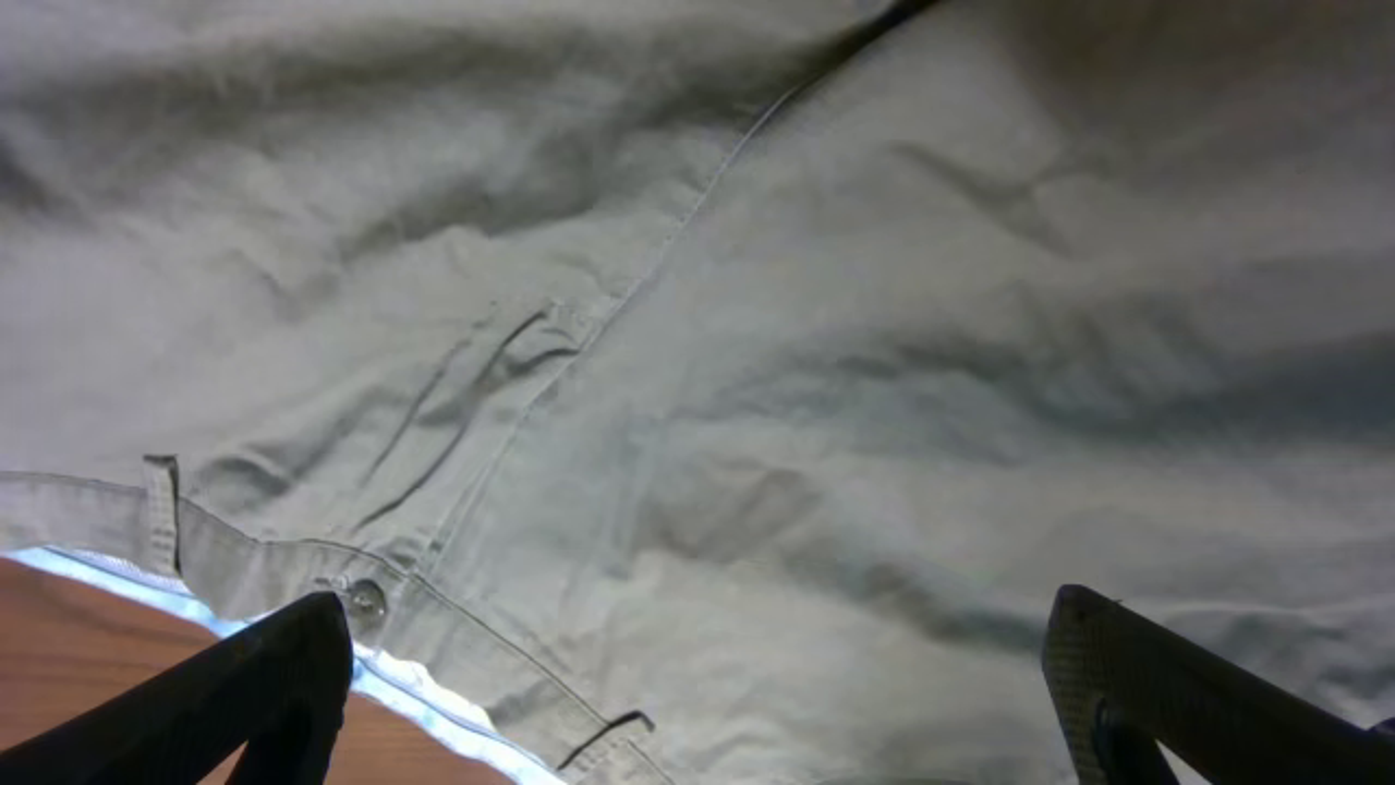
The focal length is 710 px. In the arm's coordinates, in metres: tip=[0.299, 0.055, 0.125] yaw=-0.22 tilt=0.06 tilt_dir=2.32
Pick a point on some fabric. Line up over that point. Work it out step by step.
Fabric: pixel (724, 334)
Going straight down, the gripper lands at: (716, 332)
Gap right in the image ≈ 0.003 m
Gap up in the image ≈ 0.000 m
Image right, in the arm's axes = (cos(yaw), sin(yaw)) = (cos(-0.22), sin(-0.22)) = (0.976, -0.218)
Image up, in the arm's axes = (-sin(yaw), cos(yaw)) = (0.218, 0.976)
Move = gap right * image right + gap up * image up = 0.003 * (0.976, -0.218) + 0.000 * (0.218, 0.976) = (0.003, -0.001) m
Target = tip + move = (0.299, 0.055) + (0.003, -0.001) = (0.302, 0.054) m
Length of the move = sqrt(0.003^2 + (-0.001)^2) = 0.003 m
Lined up already (within 0.02 m)? 0.003 < 0.02, so yes
